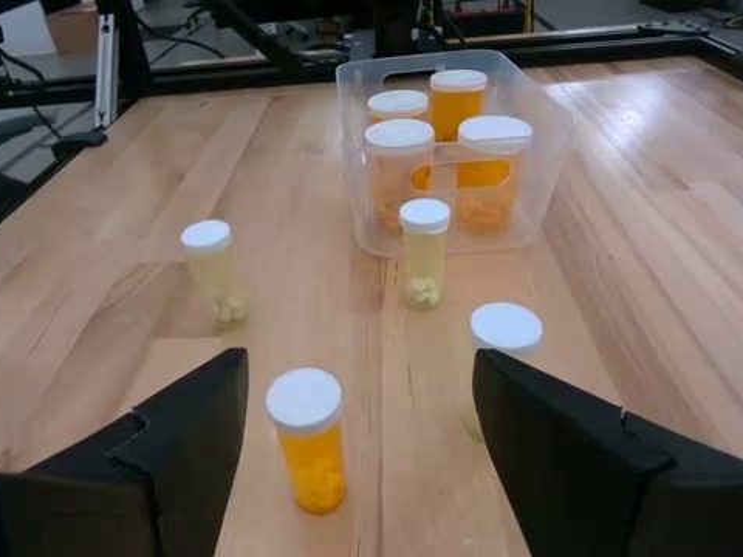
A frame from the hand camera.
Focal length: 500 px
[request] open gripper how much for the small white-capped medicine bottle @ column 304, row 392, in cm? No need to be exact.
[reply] 2 cm
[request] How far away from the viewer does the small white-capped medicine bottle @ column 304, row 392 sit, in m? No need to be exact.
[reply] 0.17 m
